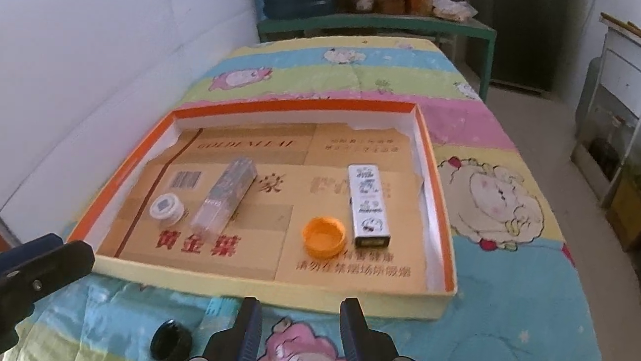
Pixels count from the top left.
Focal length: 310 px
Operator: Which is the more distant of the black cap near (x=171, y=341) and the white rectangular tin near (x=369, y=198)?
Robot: The white rectangular tin lies farther out.
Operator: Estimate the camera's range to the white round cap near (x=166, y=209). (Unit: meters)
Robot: That's 0.243 meters.
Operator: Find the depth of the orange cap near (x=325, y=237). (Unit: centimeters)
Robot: That's 21.9 centimeters.
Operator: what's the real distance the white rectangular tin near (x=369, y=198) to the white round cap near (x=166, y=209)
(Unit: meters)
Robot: My estimate is 0.168 meters.
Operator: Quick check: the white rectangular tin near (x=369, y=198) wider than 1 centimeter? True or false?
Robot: True.
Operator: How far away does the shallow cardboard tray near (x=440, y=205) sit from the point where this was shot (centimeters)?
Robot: The camera is 19.7 centimeters from the shallow cardboard tray near (x=440, y=205).
